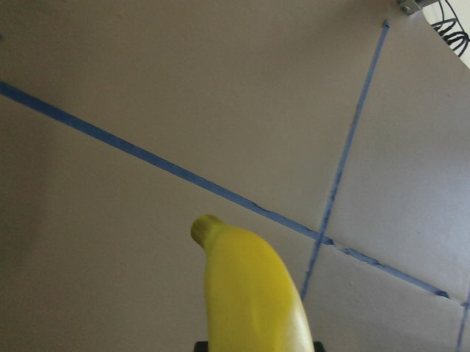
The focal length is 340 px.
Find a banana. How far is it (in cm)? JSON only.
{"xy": [255, 312], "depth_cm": 12.4}
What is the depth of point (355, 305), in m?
0.49
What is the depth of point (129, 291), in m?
0.34
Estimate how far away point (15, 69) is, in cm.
28.5
